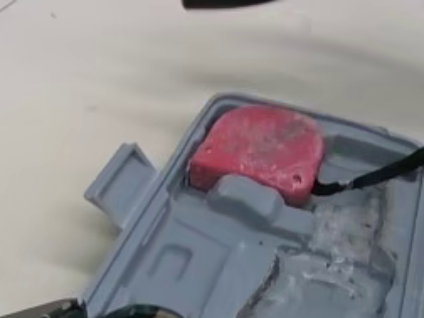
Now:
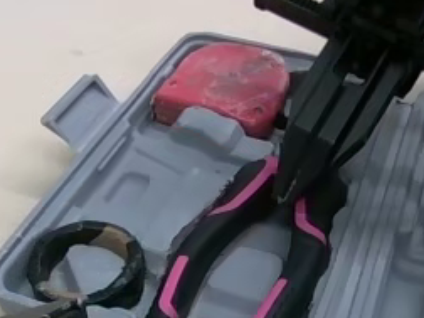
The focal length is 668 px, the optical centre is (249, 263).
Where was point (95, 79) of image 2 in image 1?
[134, 148]
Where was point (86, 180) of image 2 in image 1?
[132, 258]
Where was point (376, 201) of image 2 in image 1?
out of view
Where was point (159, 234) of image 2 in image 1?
out of view
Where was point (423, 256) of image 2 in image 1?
out of view
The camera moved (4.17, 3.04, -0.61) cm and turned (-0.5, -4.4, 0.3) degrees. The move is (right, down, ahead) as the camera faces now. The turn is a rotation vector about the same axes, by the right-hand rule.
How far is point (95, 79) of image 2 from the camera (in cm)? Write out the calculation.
Same point in image 1: (134, 148)
Lens distortion: small
With the camera's turn undone = (134, 148) rotated by (0.5, 4.4, -0.3) degrees = (185, 144)
Parallax in x = 185 - 95 = 90 px
Pixels from centre = 185 - 249 = -64 px
Depth = (focal length * move right - pixels from centre * move ahead) / parallax = (668 * 4.17 - (-64) * (-0.61)) / 90 = (2785.56 - 39.04) / 90 = 2746.52 / 90 = 30.5 cm
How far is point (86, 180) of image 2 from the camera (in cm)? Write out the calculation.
Same point in image 1: (132, 258)
Lens distortion: small
With the camera's turn undone = (132, 258) rotated by (0.5, 4.4, -0.3) degrees = (184, 253)
Parallax in x = 184 - 86 = 98 px
Pixels from centre = 184 - 249 = -65 px
Depth = (focal length * move right - pixels from centre * move ahead) / parallax = (668 * 4.17 - (-65) * (-0.61)) / 98 = (2785.56 - 39.65) / 98 = 2745.91 / 98 = 28.0 cm
